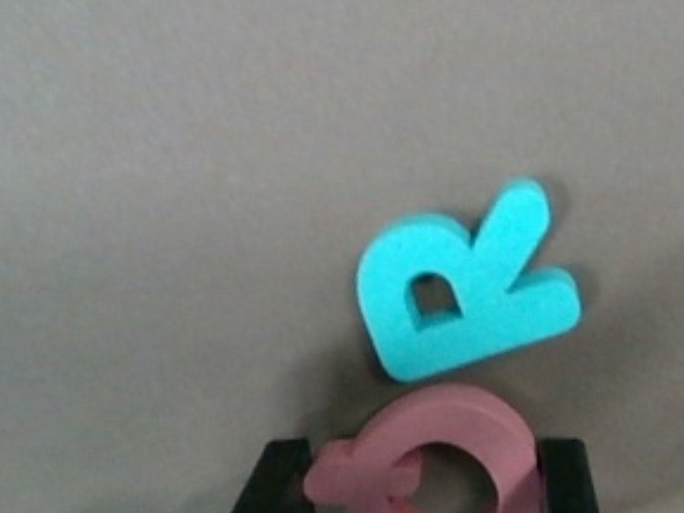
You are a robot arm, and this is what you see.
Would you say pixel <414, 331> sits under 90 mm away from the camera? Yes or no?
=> No.
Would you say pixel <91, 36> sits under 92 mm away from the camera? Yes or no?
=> No.
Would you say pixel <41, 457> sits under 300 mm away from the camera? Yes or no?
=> Yes.
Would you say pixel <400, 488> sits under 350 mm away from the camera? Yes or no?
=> Yes.
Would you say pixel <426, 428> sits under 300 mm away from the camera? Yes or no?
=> Yes.
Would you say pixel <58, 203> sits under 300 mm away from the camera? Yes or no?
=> Yes.
